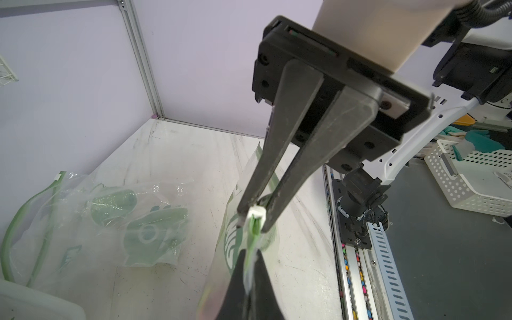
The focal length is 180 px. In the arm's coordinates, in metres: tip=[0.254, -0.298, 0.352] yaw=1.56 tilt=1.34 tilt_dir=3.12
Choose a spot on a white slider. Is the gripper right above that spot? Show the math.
White slider: at (256, 214)
Where the gripper would land: (252, 259)
Gap right in the image ≈ 0.002 m
Gap up in the image ≈ 0.013 m
Image right, in the arm's axes = (cos(yaw), sin(yaw)) = (cos(1.56), sin(1.56)) = (0.011, 1.000)
Image up, in the arm's axes = (-sin(yaw), cos(yaw)) = (-1.000, 0.011)
Move = gap right × image right + gap up × image up = 0.002 × (0.011, 1.000) + 0.013 × (-1.000, 0.011) = (-0.013, 0.002) m
New position = tip + move = (0.254, -0.298) + (-0.013, 0.002) = (0.241, -0.296) m
Distance to move = √((-0.013)² + 0.002²) = 0.013 m
Lined up (within 0.02 m)? 0.013 < 0.02, so yes
